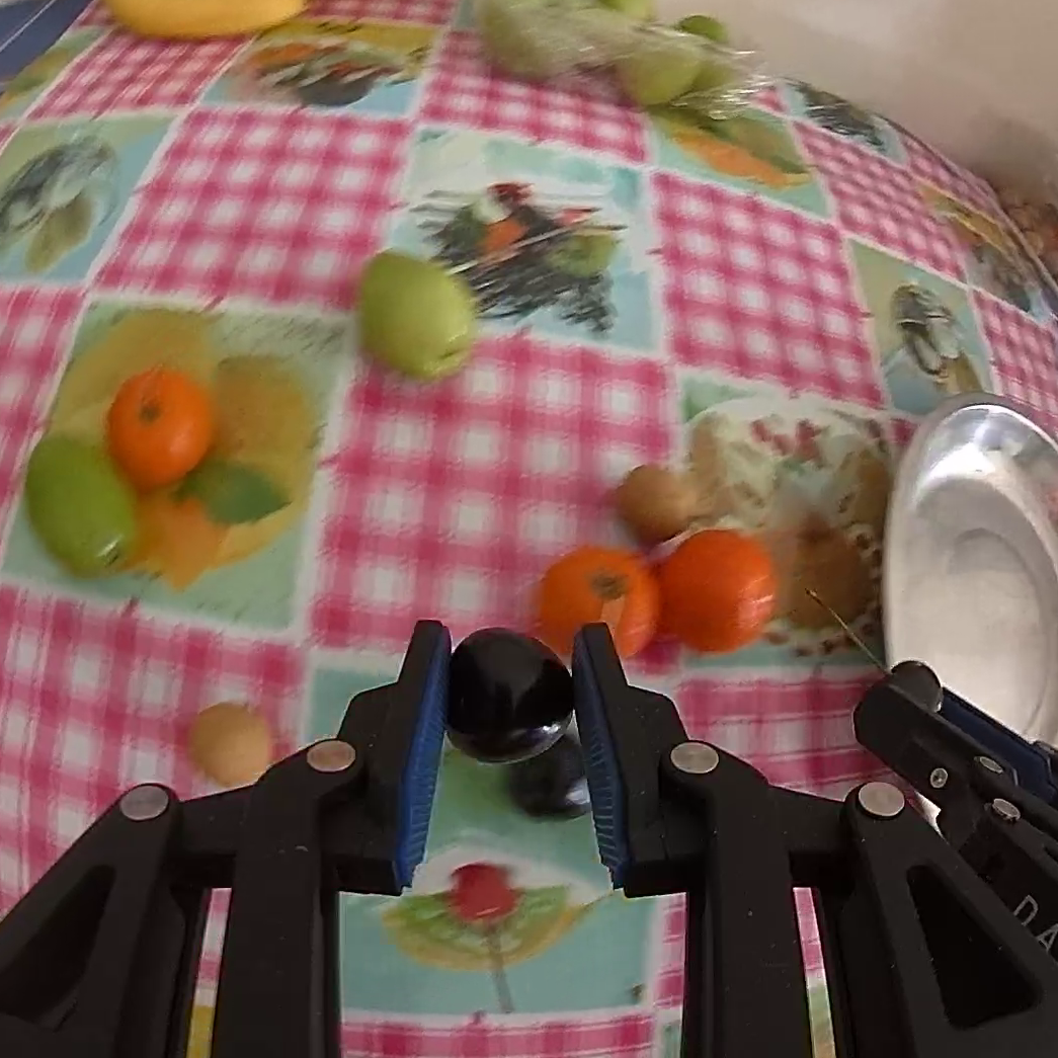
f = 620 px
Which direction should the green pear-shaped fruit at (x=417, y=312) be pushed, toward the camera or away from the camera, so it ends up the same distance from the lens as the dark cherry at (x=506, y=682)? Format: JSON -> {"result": "toward the camera"}
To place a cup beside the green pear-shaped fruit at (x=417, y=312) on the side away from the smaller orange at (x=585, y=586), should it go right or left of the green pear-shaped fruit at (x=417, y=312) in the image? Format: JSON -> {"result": "left"}
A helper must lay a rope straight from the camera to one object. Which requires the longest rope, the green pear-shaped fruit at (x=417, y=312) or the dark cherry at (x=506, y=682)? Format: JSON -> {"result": "the green pear-shaped fruit"}
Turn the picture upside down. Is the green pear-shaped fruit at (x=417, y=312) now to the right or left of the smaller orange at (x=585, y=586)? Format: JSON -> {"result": "right"}
